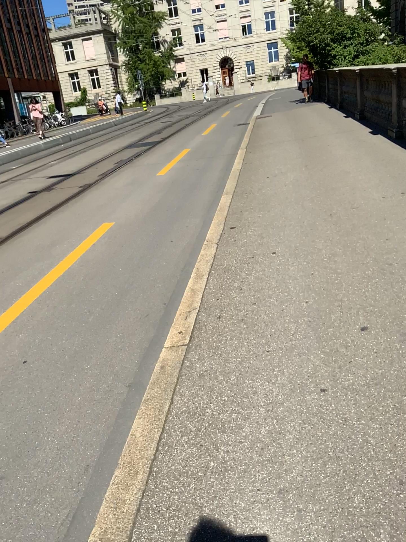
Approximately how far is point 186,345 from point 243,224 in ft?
7.08

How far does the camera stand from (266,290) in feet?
10.1

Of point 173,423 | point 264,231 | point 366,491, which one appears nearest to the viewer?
point 366,491

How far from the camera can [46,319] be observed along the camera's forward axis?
3387mm

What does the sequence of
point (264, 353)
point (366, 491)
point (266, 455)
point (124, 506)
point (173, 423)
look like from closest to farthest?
point (366, 491)
point (124, 506)
point (266, 455)
point (173, 423)
point (264, 353)

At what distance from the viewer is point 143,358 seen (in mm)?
2715

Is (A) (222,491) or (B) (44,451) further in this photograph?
(B) (44,451)

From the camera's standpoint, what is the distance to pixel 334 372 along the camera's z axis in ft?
7.05

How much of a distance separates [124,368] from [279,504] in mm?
1328

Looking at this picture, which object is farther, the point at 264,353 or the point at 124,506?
the point at 264,353

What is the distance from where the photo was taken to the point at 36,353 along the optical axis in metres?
2.93

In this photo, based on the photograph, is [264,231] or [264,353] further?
[264,231]

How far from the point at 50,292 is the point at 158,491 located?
259 centimetres

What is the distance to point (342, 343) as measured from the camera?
2.36 m

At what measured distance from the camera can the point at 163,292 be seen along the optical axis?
11.7ft

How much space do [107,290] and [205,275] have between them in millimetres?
847

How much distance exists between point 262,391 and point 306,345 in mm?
433

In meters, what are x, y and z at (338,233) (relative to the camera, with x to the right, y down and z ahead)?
(1.16, -0.31, 3.87)

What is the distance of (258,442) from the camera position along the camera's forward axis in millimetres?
1820

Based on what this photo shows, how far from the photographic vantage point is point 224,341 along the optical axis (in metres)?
2.58

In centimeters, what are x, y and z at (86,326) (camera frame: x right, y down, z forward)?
(-83, 40, 319)

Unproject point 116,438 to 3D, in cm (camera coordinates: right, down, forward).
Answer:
(-41, 79, 211)

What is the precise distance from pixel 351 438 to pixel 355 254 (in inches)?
75.0
